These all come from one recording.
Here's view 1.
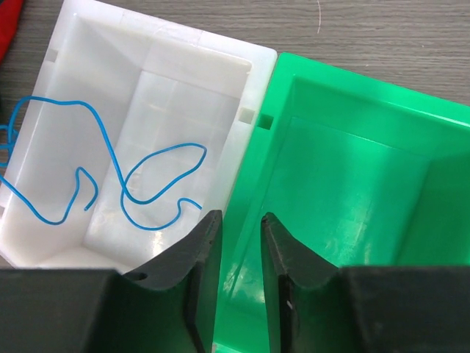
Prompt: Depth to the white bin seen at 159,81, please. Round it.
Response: It's 10 inches away.

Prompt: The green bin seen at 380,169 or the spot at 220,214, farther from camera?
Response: The green bin seen at 380,169.

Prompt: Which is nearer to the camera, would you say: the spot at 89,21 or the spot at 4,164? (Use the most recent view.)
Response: The spot at 89,21 is closest.

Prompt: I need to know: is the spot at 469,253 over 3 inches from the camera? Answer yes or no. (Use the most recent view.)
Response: Yes

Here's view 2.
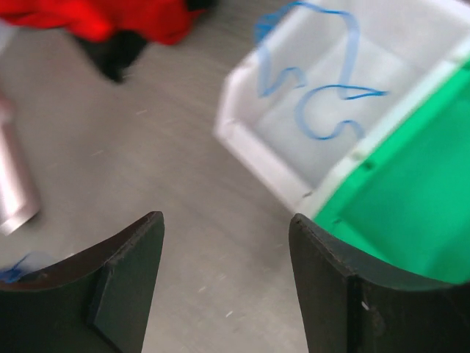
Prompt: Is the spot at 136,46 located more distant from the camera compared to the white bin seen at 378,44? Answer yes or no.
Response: Yes

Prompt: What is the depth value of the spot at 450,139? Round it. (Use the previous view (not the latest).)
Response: I'd say 6 inches.

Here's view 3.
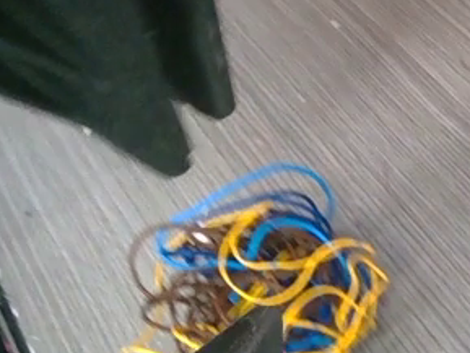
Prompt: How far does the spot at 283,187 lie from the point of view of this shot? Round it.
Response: The camera is 13 inches from the spot at 283,187.

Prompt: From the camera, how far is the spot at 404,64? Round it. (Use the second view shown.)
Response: Its depth is about 11 inches.

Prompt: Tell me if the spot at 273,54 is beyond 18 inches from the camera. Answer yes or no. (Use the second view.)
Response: No

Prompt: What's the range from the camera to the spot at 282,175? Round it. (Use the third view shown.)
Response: The spot at 282,175 sits about 13 inches away.

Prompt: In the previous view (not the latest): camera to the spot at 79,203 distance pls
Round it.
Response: Looks like 15 inches.

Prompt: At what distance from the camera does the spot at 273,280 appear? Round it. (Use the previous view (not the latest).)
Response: That's 11 inches.

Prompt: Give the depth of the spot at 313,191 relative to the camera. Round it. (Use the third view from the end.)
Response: 8 inches from the camera.

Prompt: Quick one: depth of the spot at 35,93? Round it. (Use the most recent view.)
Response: Somewhere near 8 inches.

